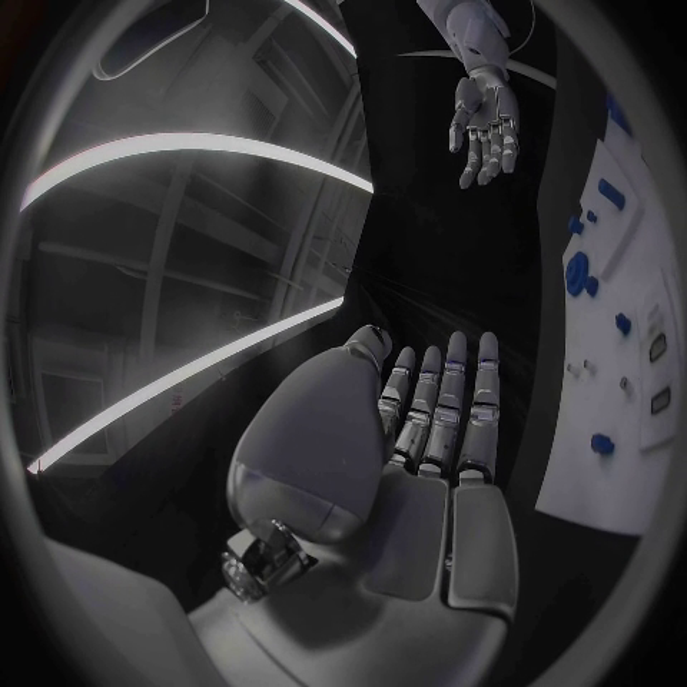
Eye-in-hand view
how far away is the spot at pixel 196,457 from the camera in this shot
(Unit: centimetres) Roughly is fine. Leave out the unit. 52
